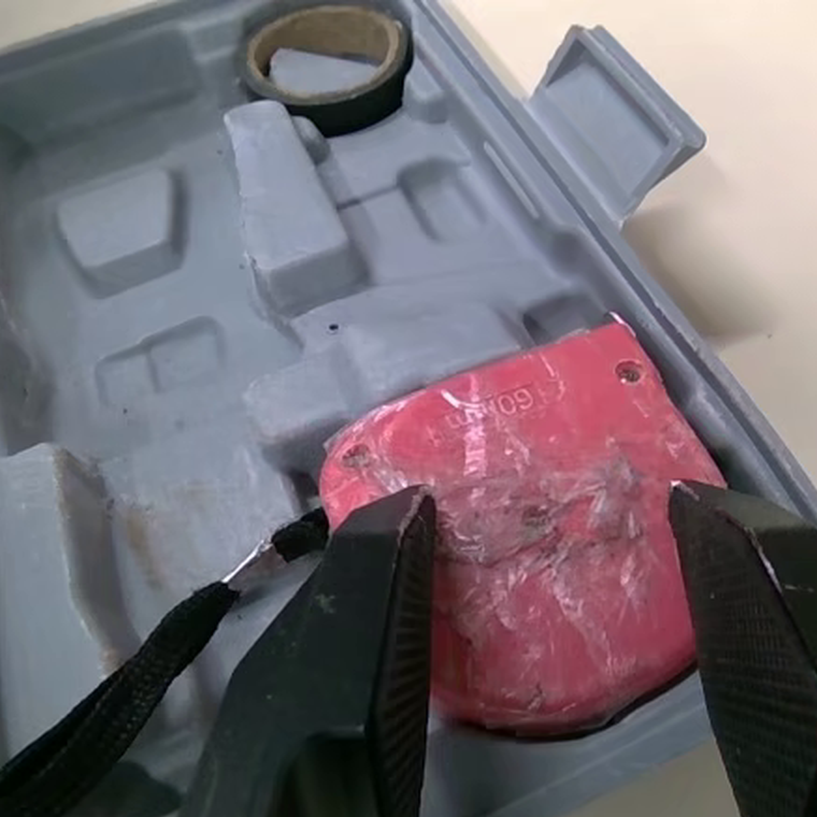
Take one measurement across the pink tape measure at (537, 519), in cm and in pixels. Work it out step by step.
Physical size ≈ 5.4 cm
Opposite edges: (454, 376), (640, 696)
Apparent size = √((640 - 454)² + (696 - 376)²) = 370 px
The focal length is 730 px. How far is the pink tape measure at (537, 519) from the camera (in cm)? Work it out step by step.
Depth = focal length · physical size / apparent size = 730 · 5.4 / 370 = 10.7 cm
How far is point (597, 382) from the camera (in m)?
0.113
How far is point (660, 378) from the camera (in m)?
0.118
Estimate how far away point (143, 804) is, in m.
0.099
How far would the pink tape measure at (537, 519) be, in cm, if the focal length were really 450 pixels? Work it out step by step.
Depth = focal length · physical size / apparent size = 450 · 5.4 / 370 = 6.6 cm
